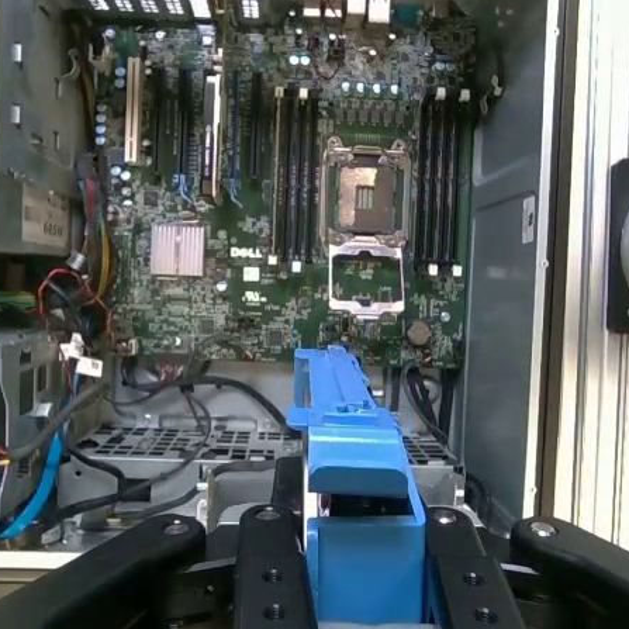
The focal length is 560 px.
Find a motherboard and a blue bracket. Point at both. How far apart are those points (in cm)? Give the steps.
Motherboard: pixel (287, 169), depth ≈ 47.9 cm
Blue bracket: pixel (366, 559), depth ≈ 10.5 cm
Difference in the image plane ≈ 16.9 cm
Depth difference = 47.9 − 10.5 = 37.4 cm
Distance = √(difference in the image plane² + depth difference²) = √(16.9² + 37.4²) = 41.0 cm
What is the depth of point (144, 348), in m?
0.486
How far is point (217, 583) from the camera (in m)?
0.105
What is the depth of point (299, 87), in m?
0.468
